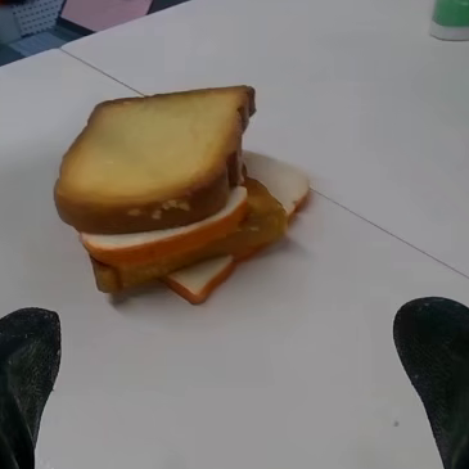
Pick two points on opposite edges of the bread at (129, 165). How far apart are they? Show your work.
True size ≈ 10.7 cm
Opposite edges: (59, 174), (238, 153)
Size in the image = √((238 − 59)² + (174 − 153)²) = 180 px
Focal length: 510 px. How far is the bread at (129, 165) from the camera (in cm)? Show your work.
Distance from the camera = focal length × true size / size in the image = 510 × 10.7 / 180 = 30.3 cm
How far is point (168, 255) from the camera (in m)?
0.277
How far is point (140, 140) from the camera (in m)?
0.316
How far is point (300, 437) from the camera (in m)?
0.222
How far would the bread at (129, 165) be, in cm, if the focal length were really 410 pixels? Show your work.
Distance from the camera = focal length × true size / size in the image = 410 × 10.7 / 180 = 24.4 cm
